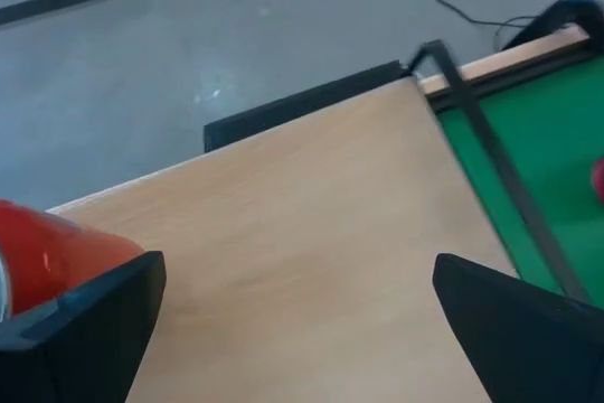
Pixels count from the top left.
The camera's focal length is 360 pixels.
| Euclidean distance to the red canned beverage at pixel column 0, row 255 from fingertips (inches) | 3.2 |
